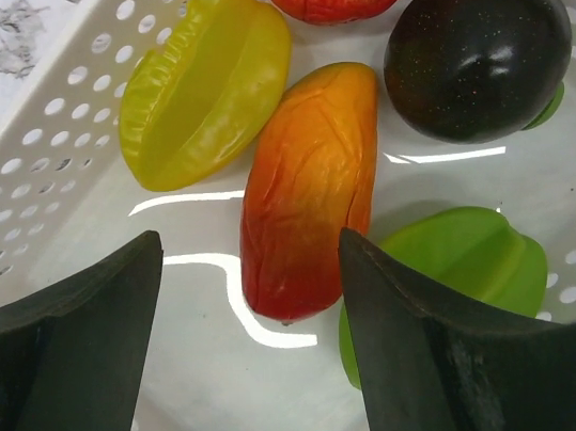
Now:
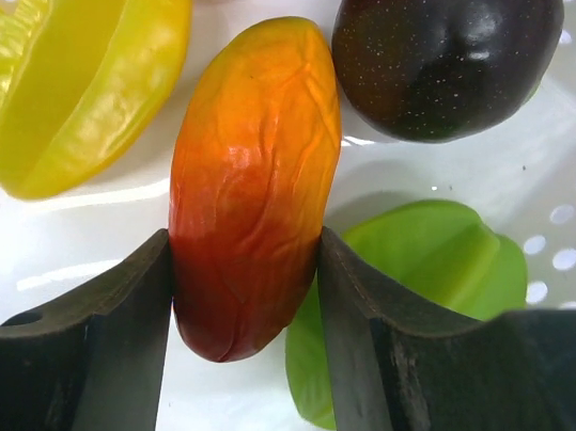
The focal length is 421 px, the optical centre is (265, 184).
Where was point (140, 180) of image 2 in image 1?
[237, 182]
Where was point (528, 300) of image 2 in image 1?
[563, 300]
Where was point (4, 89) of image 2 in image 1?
[151, 108]
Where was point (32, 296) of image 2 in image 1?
hidden
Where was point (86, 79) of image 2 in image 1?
[210, 103]
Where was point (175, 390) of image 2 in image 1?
[252, 357]
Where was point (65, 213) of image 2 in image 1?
[178, 205]
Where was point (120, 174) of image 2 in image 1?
[222, 176]
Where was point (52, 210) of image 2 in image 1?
[168, 201]
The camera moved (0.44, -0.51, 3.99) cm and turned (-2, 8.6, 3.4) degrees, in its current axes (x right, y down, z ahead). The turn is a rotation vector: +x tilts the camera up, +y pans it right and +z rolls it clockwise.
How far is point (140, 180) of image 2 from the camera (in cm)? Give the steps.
Same point in image 1: (237, 182)
Lens distortion: small
Without the rotation = (237, 182) rotated by (2, -8.6, -3.4) degrees = (172, 171)
Shift in x = 172 - 140 = 32 px
Pixels from centre = 172 - 265 = -93 px
Depth = (focal length * move right - pixels from centre * move ahead) / shift = (421 * 0.44 - (-93) * 3.99) / 32 = (185.24 - (-371.07)) / 32 = 556.31 / 32 = 17.4 cm
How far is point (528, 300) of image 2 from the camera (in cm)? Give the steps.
Same point in image 1: (563, 300)
Lens distortion: small
Without the rotation = (563, 300) rotated by (2, -8.6, -3.4) degrees = (480, 261)
Shift in x = 480 - 528 = -48 px
Pixels from centre = 480 - 265 = 215 px
Depth = (focal length * move right - pixels from centre * move ahead) / shift = (421 * 0.44 - 215 * 3.99) / (-48) = (185.24 - 857.85) / (-48) = -672.61 / (-48) = 14.0 cm
